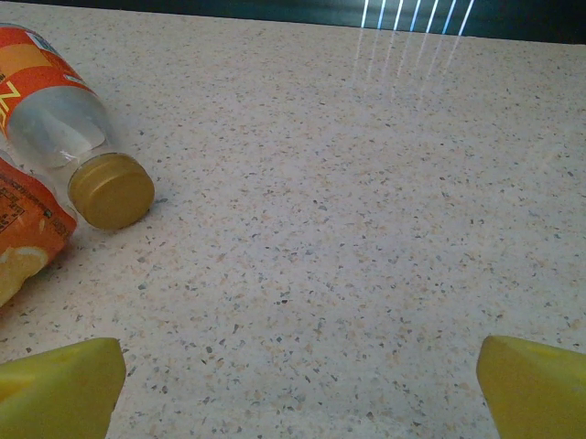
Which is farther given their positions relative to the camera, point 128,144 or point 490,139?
point 490,139

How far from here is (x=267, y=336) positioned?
172 mm

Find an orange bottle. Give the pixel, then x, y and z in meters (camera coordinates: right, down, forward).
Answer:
(55,128), at (-0.128, -0.051, 0.190)

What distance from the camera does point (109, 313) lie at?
0.575ft

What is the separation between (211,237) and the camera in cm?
20.7

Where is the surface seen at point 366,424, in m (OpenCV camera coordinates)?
(0.030, 0.085, 0.149)

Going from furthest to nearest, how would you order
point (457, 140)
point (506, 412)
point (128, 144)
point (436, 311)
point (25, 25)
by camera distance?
point (25, 25) → point (457, 140) → point (128, 144) → point (436, 311) → point (506, 412)

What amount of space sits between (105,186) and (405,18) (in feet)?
1.21

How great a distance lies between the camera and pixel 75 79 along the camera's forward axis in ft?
0.70

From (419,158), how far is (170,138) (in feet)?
0.60

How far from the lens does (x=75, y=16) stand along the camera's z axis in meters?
0.39

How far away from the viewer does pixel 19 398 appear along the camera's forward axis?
6.2 cm

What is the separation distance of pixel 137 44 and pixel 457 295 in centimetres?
36.5

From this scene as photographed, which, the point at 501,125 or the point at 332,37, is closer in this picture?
the point at 501,125

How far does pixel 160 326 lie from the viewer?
0.17 m

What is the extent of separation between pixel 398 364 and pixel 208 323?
0.304 ft

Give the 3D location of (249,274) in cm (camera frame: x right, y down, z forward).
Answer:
(-2.4, 2.8, 19.3)

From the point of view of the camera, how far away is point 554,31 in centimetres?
39.2
